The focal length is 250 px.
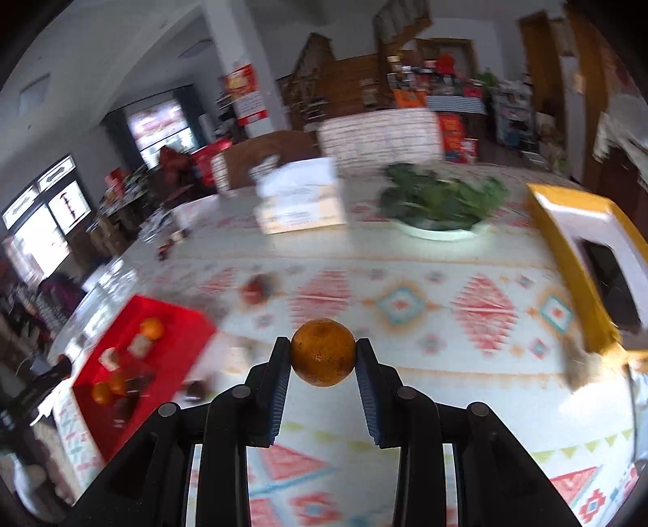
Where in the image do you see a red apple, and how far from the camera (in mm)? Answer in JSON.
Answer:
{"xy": [256, 289], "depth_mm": 295}

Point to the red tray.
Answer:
[182,324]

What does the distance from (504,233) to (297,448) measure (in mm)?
367

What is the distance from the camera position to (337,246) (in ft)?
1.176

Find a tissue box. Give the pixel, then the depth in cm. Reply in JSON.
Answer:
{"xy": [302, 199], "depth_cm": 38.6}

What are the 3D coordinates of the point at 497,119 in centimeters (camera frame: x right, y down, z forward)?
(255.9, -231.4, 233.8)

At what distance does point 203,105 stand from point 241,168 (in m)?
6.956

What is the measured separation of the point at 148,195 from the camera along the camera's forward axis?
2.869 m

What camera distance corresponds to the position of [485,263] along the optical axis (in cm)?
25.5

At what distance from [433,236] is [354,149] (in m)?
0.619

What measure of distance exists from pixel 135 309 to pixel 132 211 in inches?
166.72

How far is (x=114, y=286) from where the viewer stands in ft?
1.744

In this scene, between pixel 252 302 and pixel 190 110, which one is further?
pixel 190 110

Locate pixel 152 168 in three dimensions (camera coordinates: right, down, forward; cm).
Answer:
(-260.6, -173.3, 293.7)

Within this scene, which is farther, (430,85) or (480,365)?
(430,85)

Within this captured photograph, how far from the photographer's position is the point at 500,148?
7.945 feet

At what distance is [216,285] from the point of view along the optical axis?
0.373 metres

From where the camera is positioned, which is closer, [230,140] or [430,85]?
[430,85]

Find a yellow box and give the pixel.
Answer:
(583, 260)

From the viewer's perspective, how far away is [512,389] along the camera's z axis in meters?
0.147

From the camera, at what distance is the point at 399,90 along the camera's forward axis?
1790 mm
